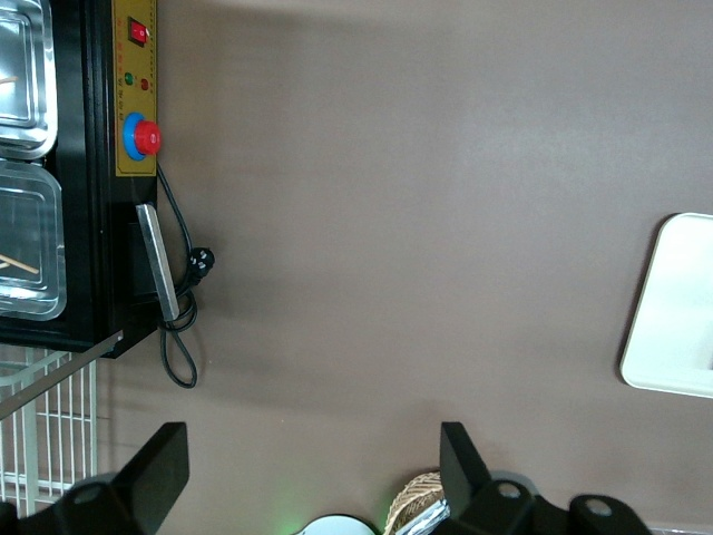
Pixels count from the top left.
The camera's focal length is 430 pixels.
The range from the camera to the spot at pixel (237,188) is 58.4 cm.
The range from the camera to the spot at pixel (18,322) is 50.1 cm.
The range from the camera to the spot at pixel (213,246) is 60.7 cm.
The range from the camera to the spot at pixel (668,420) is 62.7 cm.
The range from the camera to the spot at pixel (567,198) is 56.4 cm.
